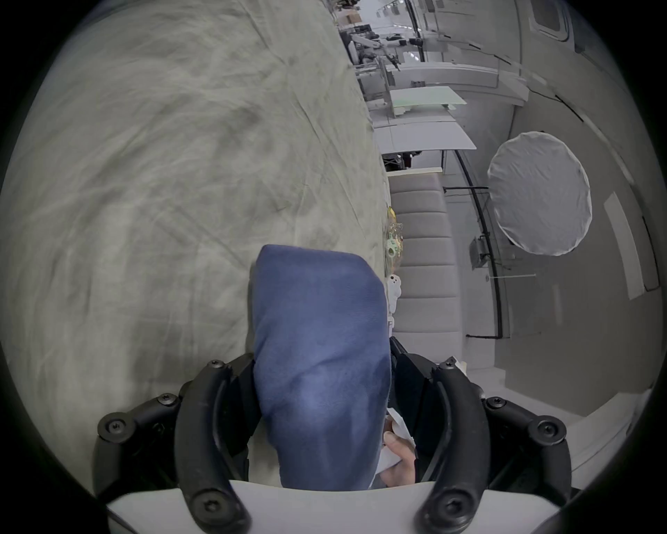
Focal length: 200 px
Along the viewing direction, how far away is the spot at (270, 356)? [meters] 0.089 meters.
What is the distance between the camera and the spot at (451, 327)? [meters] 0.788 meters.
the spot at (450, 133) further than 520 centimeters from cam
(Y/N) N.
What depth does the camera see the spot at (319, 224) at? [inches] 7.8 inches.
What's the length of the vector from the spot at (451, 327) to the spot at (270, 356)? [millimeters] 933 millimeters.
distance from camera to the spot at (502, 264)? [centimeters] 471.4 centimeters.
